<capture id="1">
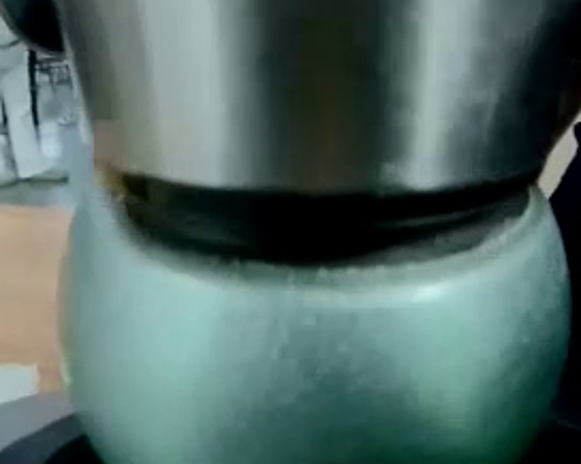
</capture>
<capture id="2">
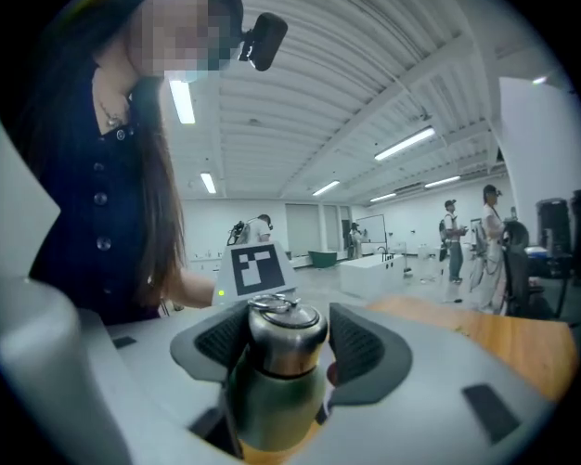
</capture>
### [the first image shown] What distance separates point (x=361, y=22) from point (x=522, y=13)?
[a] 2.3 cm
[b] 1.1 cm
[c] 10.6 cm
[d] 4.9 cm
a

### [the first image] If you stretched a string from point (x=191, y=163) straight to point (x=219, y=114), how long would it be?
0.8 cm

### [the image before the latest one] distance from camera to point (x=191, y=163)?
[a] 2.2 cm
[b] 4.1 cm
b

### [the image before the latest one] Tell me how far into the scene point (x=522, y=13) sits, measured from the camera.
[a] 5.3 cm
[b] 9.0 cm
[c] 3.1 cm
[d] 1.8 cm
c

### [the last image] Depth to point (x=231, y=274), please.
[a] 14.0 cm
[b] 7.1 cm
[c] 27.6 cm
a

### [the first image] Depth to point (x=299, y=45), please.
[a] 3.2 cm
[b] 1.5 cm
a

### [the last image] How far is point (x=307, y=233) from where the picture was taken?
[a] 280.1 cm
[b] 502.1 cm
b

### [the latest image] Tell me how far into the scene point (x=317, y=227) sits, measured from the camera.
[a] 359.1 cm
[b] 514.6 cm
b

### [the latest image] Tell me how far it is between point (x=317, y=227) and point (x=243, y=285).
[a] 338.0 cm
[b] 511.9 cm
b

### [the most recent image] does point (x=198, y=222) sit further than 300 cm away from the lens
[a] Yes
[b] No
a

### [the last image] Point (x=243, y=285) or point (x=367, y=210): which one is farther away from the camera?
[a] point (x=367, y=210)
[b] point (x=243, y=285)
a

